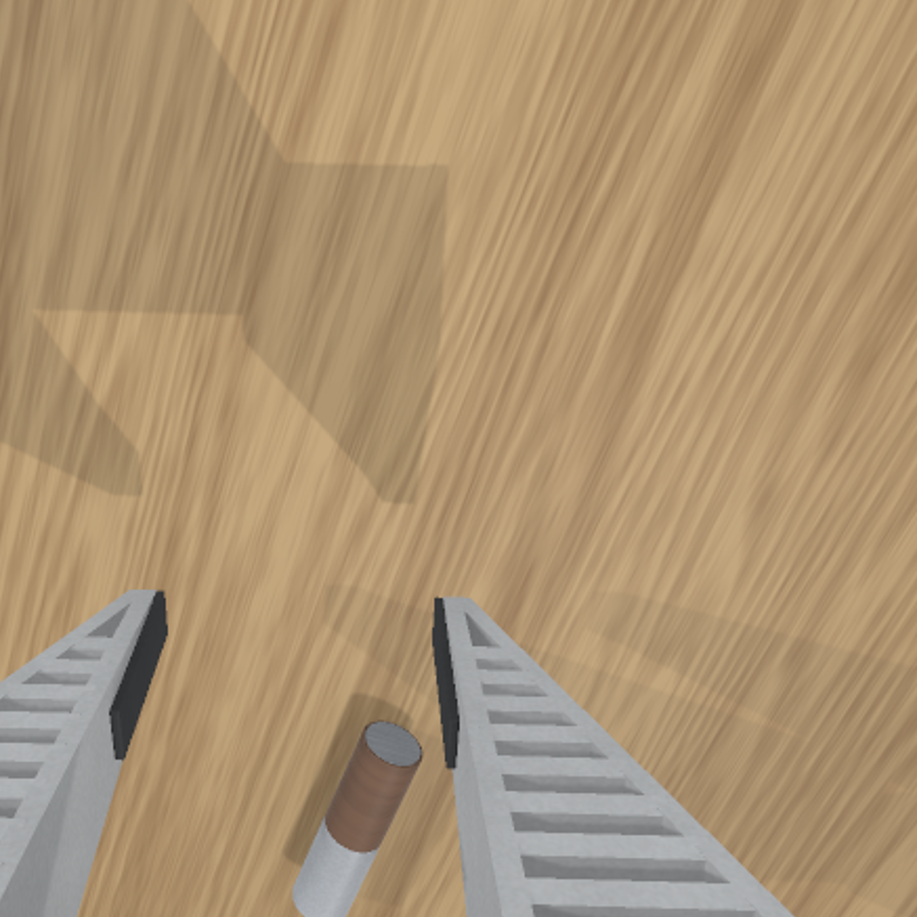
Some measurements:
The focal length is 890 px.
Should the gripper go up or down in the onboard camera view so it's aimed squarely at the battery at (357, 821)?
(A) up
(B) down
B
Should the gripper go up or down in the onboard camera view so it's aimed squarely at point (852, 261)?
(A) down
(B) up
B
Should the gripper go up or down in the onboard camera view so it's aimed squarely at point (840, 240)?
(A) up
(B) down
A
Measure the sideways offset of the battery at (357, 821) from the jaws. I need it in mm.
11 mm to the right
